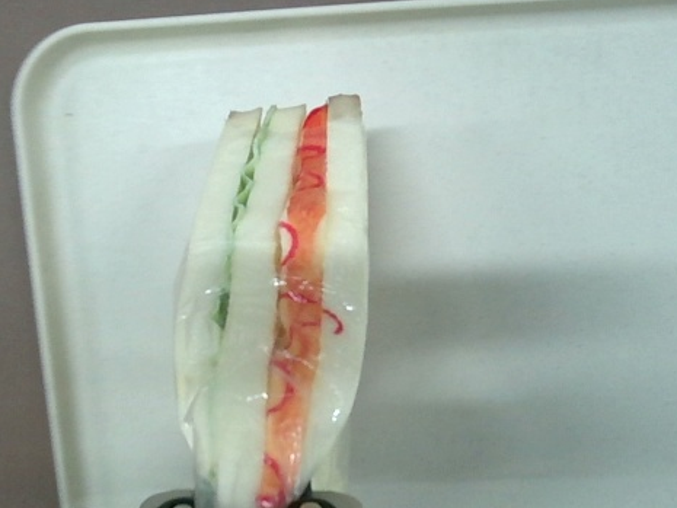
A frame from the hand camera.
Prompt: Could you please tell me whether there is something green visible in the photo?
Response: Yes, there is

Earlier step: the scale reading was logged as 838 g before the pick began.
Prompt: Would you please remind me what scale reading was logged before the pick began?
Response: 838 g

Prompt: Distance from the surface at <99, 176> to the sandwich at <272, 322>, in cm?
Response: 14.3 centimetres

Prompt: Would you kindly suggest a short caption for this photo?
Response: Wrapped sandwich on a white tray

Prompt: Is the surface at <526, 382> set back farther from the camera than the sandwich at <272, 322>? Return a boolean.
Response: True

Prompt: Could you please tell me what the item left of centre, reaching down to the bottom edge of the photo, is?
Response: A wrapped sandwich

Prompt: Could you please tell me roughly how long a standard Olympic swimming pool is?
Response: A standard Olympic swimming pool is 50 metres long.

